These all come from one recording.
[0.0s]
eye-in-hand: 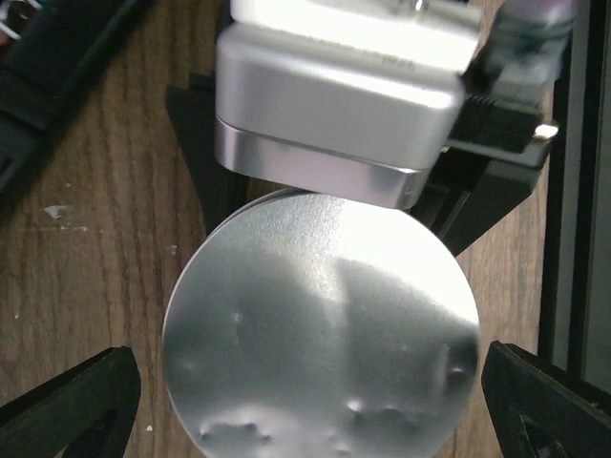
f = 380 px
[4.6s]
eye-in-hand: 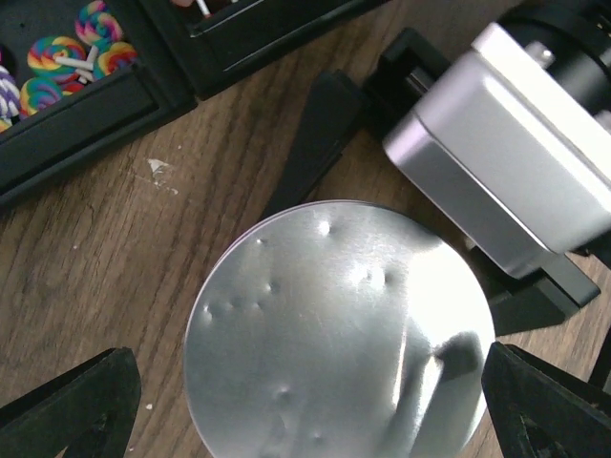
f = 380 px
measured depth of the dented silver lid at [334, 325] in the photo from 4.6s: 97 mm
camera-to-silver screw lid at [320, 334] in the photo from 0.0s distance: 95 mm
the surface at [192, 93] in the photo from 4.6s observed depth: 164 mm
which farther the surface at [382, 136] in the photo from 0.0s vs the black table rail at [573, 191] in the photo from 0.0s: The black table rail at [573, 191] in the photo from 0.0s
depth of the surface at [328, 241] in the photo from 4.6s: 98 mm
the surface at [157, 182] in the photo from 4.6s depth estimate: 196 mm
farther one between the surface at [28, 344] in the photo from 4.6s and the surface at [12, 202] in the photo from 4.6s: The surface at [28, 344] in the photo from 4.6s
